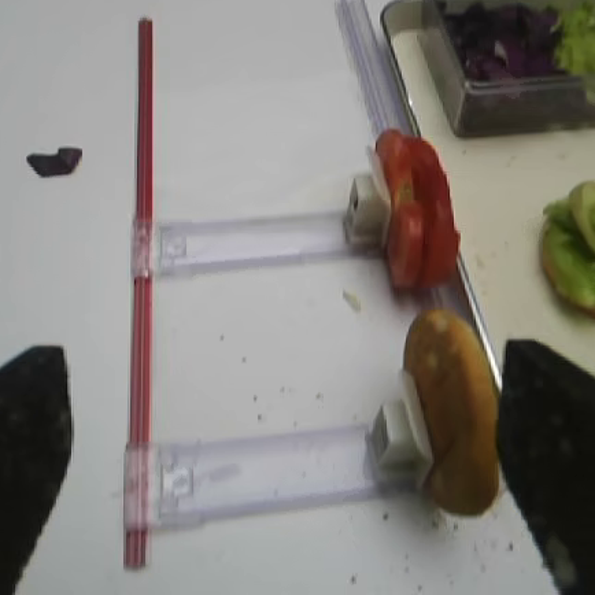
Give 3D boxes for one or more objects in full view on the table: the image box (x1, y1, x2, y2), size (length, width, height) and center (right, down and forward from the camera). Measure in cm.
1. red tomato slice: [387, 202, 426, 288]; [3.4, 1.5, 5.6]; [6.0, -2.2, 37.9] cm

